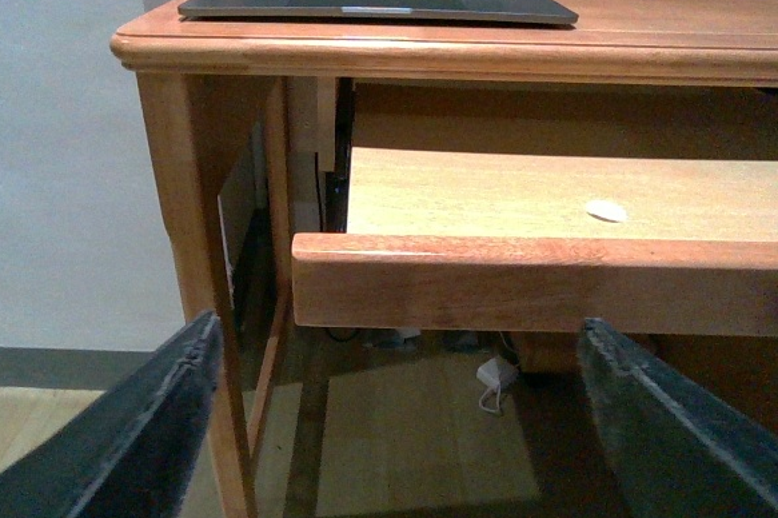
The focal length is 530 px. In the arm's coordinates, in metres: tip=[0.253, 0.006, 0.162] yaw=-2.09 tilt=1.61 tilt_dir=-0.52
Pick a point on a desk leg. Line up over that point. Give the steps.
Desk leg: pixel (198, 118)
Where the gripper would land: below the image
Offset right in the image ~ -0.128 m
Offset up in the image ~ 0.332 m
Image right, in the arm's axes = (cos(yaw), sin(yaw)) = (cos(-2.09), sin(-2.09)) = (-0.496, -0.868)
Image up, in the arm's axes = (-sin(yaw), cos(yaw)) = (0.868, -0.496)
Move = offset right * image right + offset up * image up = -0.128 * (-0.496, -0.868) + 0.332 * (0.868, -0.496) = (0.352, -0.054) m
New position = tip + move = (0.253, 0.006) + (0.352, -0.054) = (0.605, -0.048) m
Distance to move = sqrt(0.352**2 + (-0.054)**2) = 0.356 m
Lined up before the move (within 0.02 m)? 0.356 >= 0.02, so no
